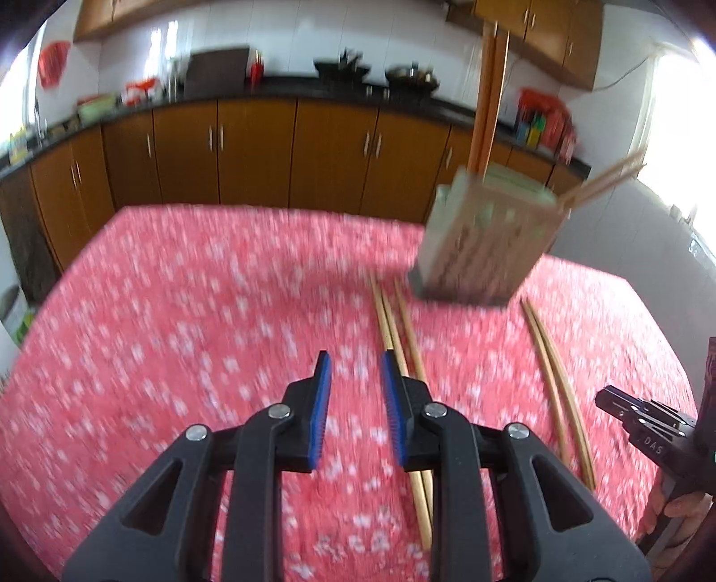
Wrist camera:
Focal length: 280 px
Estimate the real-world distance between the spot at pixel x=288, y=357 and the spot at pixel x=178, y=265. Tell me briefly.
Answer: It's about 0.175 m.
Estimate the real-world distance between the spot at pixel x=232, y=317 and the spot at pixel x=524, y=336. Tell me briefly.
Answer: It's about 0.312 m.
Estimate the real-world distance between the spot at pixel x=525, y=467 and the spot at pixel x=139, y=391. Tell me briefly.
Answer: It's about 0.240 m.
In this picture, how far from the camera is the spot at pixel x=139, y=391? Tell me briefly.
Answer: The depth is 0.154 m.
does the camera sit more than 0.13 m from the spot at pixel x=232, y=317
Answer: Yes.
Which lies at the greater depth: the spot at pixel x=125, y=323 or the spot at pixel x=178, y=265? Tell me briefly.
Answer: I'd go with the spot at pixel x=178, y=265.
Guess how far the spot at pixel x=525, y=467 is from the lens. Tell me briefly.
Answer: The camera is 0.050 m from the spot at pixel x=525, y=467.
